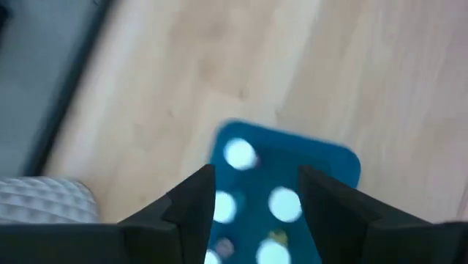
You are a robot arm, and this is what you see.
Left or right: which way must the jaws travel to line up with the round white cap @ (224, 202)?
It's left for the round white cap @ (224, 202).
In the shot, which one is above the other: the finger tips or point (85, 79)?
Point (85, 79) appears above the finger tips in the shot.
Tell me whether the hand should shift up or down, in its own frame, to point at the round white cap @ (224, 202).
The gripper should go down.
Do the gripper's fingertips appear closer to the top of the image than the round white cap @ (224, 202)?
Yes.
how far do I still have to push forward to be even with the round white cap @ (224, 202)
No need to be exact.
It's 8 cm.
